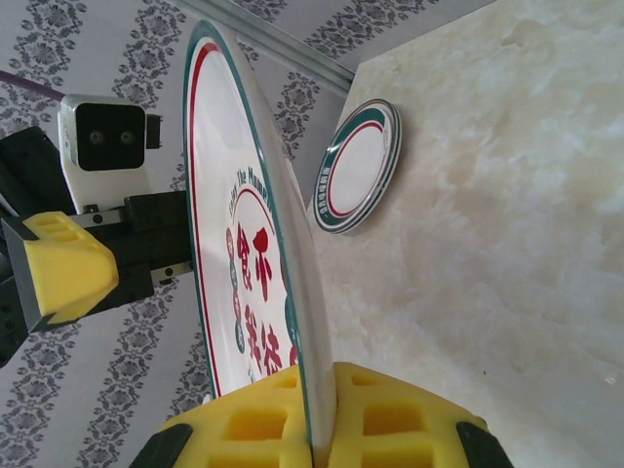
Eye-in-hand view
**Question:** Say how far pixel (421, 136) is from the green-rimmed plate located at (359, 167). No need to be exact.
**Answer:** approximately 11 centimeters

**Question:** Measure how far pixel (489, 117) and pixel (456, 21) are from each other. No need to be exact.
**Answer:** approximately 18 centimeters

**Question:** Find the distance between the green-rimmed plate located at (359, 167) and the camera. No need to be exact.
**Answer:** approximately 56 centimeters

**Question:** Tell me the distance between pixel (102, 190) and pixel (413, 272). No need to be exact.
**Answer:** approximately 30 centimeters

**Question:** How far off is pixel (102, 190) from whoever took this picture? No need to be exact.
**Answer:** approximately 24 centimeters

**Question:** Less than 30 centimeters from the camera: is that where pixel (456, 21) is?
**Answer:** nope

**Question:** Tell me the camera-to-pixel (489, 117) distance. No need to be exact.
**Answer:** approximately 38 centimeters

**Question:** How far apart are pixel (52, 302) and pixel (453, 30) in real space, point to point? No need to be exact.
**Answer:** approximately 51 centimeters

